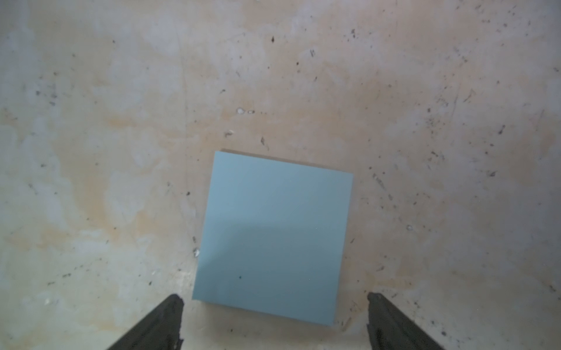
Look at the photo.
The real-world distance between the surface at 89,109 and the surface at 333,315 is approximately 6.8 in.
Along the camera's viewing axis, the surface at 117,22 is 4.6 in out.
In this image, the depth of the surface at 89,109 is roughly 4.5 in.
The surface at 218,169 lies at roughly 4.1 in from the camera.
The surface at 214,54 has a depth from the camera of 4.5 in.
